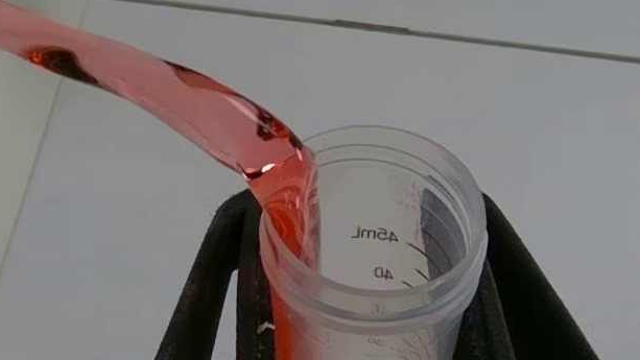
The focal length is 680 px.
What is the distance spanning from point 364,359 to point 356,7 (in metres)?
0.346

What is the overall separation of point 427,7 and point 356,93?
0.071 metres

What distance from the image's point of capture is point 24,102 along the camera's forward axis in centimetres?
35.4

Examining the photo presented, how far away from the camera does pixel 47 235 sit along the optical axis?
35.6 cm

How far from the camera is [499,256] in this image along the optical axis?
95 millimetres

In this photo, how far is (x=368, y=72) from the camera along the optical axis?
0.393 meters

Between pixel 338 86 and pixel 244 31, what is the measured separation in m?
0.066

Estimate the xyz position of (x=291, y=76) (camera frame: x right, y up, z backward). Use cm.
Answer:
(-1.7, 5.8, -39.2)

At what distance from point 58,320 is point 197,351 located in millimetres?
287

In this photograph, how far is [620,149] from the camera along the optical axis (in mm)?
372

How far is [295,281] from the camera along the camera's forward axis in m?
0.086

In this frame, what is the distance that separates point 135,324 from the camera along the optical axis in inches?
13.24

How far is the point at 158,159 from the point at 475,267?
30.6 cm

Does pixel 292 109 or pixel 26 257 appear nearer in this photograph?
pixel 26 257

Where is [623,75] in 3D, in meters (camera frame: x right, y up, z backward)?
(0.168, 0.057, -0.388)

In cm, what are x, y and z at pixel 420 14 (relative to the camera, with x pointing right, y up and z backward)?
(5.8, 9.6, -40.8)

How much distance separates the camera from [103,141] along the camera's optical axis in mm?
377

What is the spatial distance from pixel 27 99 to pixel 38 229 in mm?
69

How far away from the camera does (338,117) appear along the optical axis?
0.381 m

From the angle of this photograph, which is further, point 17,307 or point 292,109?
point 292,109
